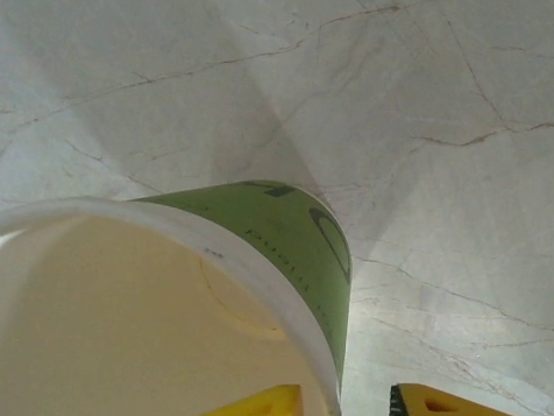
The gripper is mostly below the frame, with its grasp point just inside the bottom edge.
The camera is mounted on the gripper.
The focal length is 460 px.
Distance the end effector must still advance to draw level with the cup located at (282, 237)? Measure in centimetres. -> About 2.0 cm
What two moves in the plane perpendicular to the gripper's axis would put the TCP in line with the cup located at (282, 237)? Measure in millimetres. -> Left: 14 mm, up: 29 mm
